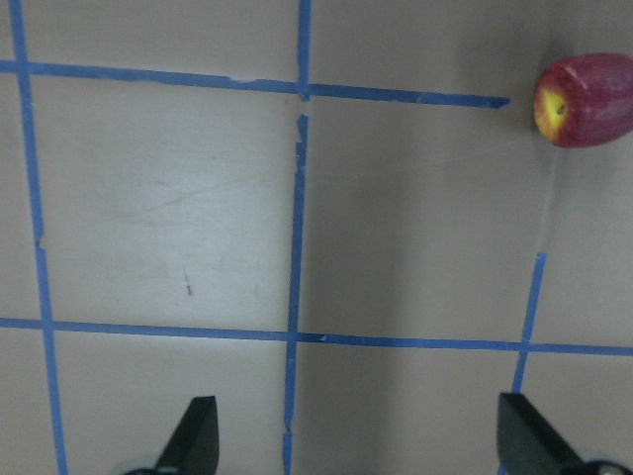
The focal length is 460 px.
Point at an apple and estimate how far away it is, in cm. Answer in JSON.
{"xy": [584, 98], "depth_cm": 35.5}
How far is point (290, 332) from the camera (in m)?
0.461
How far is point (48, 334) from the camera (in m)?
0.453
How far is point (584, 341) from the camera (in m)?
0.476
